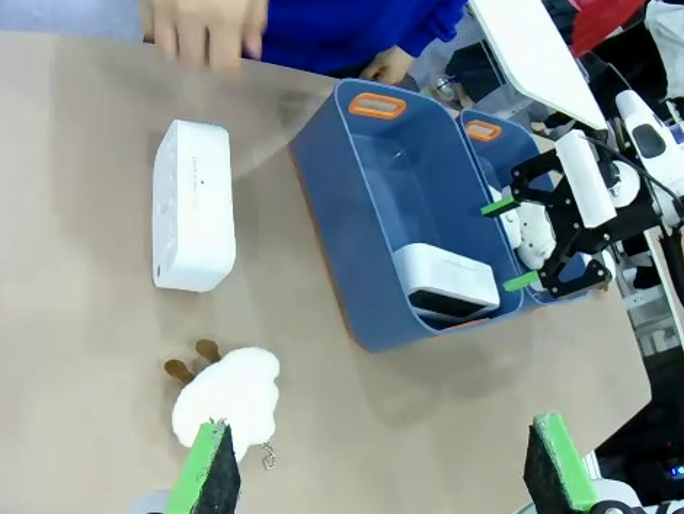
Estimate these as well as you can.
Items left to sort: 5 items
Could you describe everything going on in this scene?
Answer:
A beige table holds a white box-shaped object, a fluffy white plush with brown parts and a small chain, and two blue bins with orange-trimmed handles. Another white object sits inside the larger bin, while a robotic gripper with green-tipped fingers hovers over the smaller one. A person in a blue top is at the far edge of the table, and more green-tipped gripper fingers show at the bottom of the view.
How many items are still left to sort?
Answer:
5 items
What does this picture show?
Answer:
It shows a tabletop with white objects, a fluffy plush and blue bins, with robotic grippers around it and a person at the far edge.
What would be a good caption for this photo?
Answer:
Robot grippers at work around a table with blue bins and a fluffy plush.
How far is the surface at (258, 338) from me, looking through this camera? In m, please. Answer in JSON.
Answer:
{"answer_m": 0.460}
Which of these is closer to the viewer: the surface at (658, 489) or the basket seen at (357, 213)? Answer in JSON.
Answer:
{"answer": "basket seen at (357, 213)"}
